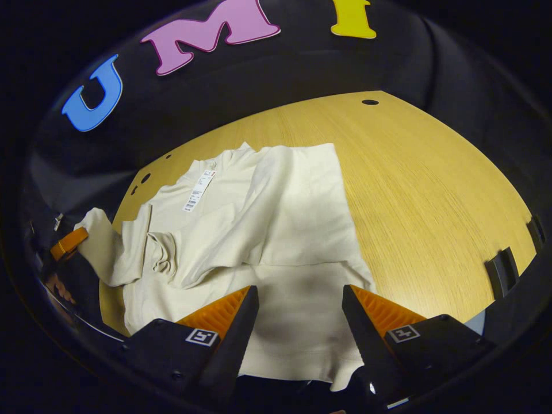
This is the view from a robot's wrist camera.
The spot at pixel (342,163) lies at roughly 12.4 inches from the camera.
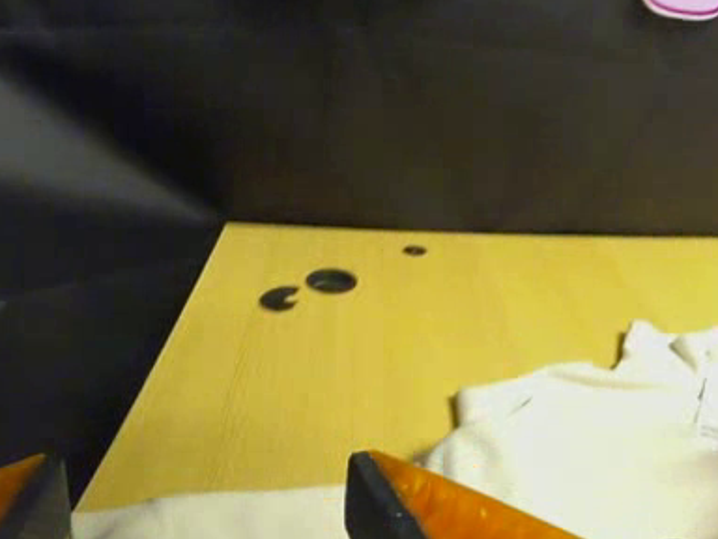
The spot at pixel (535,457) lies at roughly 15.5 inches from the camera.
